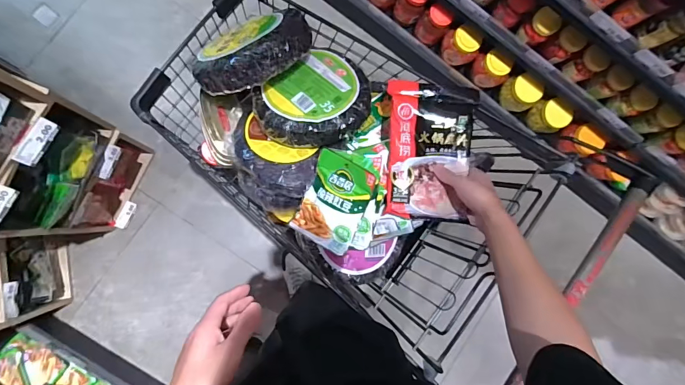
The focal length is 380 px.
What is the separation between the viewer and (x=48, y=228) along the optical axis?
0.852m

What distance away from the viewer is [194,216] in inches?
51.18

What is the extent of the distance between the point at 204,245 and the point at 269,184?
77.9cm

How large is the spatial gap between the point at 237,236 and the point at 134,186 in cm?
37.3

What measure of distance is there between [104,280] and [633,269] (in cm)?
188.8

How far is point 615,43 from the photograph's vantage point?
0.901 m

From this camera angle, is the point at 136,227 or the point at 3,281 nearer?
the point at 3,281

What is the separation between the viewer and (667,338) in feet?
4.969

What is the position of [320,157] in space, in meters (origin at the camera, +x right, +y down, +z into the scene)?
(-0.036, -0.057, 0.627)

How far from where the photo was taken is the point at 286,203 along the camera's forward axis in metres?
0.694

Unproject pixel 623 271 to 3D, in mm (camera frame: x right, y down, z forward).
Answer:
(1067, 301, 1454)

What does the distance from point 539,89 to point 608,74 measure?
0.186 meters

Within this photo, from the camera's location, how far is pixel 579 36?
0.986 meters

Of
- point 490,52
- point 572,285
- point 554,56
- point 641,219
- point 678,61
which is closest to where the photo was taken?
point 572,285

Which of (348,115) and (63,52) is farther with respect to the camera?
(63,52)

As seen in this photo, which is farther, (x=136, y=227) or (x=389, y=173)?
(x=136, y=227)

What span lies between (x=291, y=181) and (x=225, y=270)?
0.792 meters

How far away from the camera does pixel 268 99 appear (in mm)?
634

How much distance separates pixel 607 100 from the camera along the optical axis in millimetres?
1081

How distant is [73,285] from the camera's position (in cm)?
122.6

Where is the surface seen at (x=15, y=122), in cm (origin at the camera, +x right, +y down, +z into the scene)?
(-56.4, -12.1, 65.2)

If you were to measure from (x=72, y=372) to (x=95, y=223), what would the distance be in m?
0.432

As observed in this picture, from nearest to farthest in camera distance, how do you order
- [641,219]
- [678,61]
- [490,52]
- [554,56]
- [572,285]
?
[572,285]
[678,61]
[554,56]
[490,52]
[641,219]
